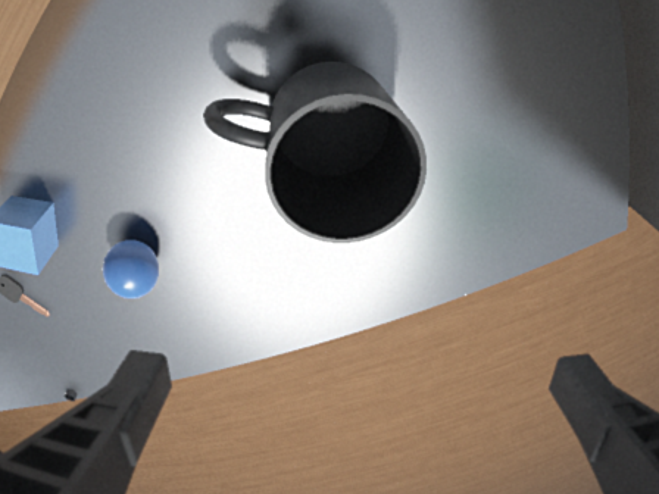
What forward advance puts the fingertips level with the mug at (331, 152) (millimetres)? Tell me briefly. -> Around 211 mm forward.
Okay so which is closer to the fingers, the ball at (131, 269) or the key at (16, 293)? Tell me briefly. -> closer: the ball
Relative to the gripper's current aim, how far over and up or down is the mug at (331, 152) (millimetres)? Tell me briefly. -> Jog 9 mm left and 16 mm up.
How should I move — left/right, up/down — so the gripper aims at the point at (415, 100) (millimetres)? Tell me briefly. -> Roughly 46 mm right and 51 mm up.
